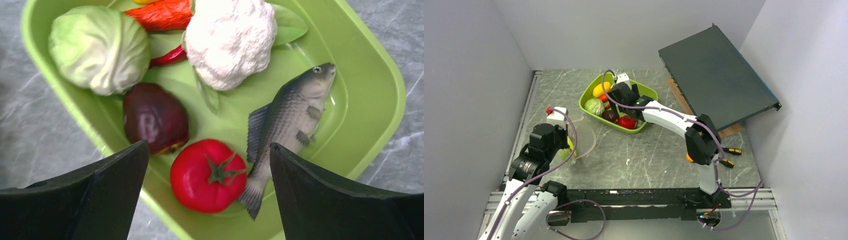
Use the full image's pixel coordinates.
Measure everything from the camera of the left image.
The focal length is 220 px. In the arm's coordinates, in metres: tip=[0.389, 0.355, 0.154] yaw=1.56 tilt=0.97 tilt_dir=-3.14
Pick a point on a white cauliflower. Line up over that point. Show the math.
White cauliflower: at (230, 37)
Going straight down, the gripper lands at: (212, 144)
Gap right in the picture ≈ 0.018 m
Gap up in the picture ≈ 0.099 m
Picture right, in the arm's axes = (cos(yaw), sin(yaw)) = (cos(1.56), sin(1.56)) = (0.011, 1.000)
Picture up, in the arm's axes = (-sin(yaw), cos(yaw)) = (-1.000, 0.011)
Move = gap right × picture right + gap up × picture up = 0.018 × (0.011, 1.000) + 0.099 × (-1.000, 0.011) = (-0.099, 0.019) m
Goal = tip + move = (0.389, 0.355) + (-0.099, 0.019) = (0.290, 0.374) m
Length of the move = √((-0.099)² + 0.019²) = 0.101 m
Lined up already (within 0.02 m)? 0.101 ≥ 0.02, so no
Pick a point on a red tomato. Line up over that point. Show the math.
Red tomato: at (207, 175)
Going straight down, the gripper lands at: (212, 144)
Gap right in the picture ≈ -0.005 m
Gap up in the picture ≈ -0.030 m
Picture right, in the arm's axes = (cos(yaw), sin(yaw)) = (cos(1.56), sin(1.56)) = (0.011, 1.000)
Picture up, in the arm's axes = (-sin(yaw), cos(yaw)) = (-1.000, 0.011)
Move = gap right × picture right + gap up × picture up = -0.005 × (0.011, 1.000) + (-0.030) × (-1.000, 0.011) = (0.030, -0.005) m
Goal = tip + move = (0.389, 0.355) + (0.030, -0.005) = (0.419, 0.350) m
Length of the move = √(0.030² + (-0.005)²) = 0.030 m
Lined up already (within 0.02 m)? 0.030 ≥ 0.02, so no
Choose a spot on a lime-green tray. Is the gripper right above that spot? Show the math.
Lime-green tray: at (370, 65)
Going straight down, the gripper lands at: (212, 144)
Gap right in the picture ≈ 0.172 m
Gap up in the picture ≈ 0.086 m
Picture right, in the arm's axes = (cos(yaw), sin(yaw)) = (cos(1.56), sin(1.56)) = (0.011, 1.000)
Picture up, in the arm's axes = (-sin(yaw), cos(yaw)) = (-1.000, 0.011)
Move = gap right × picture right + gap up × picture up = 0.172 × (0.011, 1.000) + 0.086 × (-1.000, 0.011) = (-0.084, 0.173) m
Goal = tip + move = (0.389, 0.355) + (-0.084, 0.173) = (0.305, 0.528) m
Length of the move = √((-0.084)² + 0.173²) = 0.192 m
Lined up (within 0.02 m)? 0.192 ≥ 0.02, so no
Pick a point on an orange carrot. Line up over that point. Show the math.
Orange carrot: at (162, 15)
Going straight down, the gripper lands at: (212, 144)
Gap right in the picture ≈ -0.062 m
Gap up in the picture ≈ 0.156 m
Picture right, in the arm's axes = (cos(yaw), sin(yaw)) = (cos(1.56), sin(1.56)) = (0.011, 1.000)
Picture up, in the arm's axes = (-sin(yaw), cos(yaw)) = (-1.000, 0.011)
Move = gap right × picture right + gap up × picture up = -0.062 × (0.011, 1.000) + 0.156 × (-1.000, 0.011) = (-0.157, -0.060) m
Goal = tip + move = (0.389, 0.355) + (-0.157, -0.060) = (0.232, 0.295) m
Length of the move = √((-0.157)² + (-0.060)²) = 0.168 m
Lined up already (within 0.02 m)? 0.168 ≥ 0.02, so no
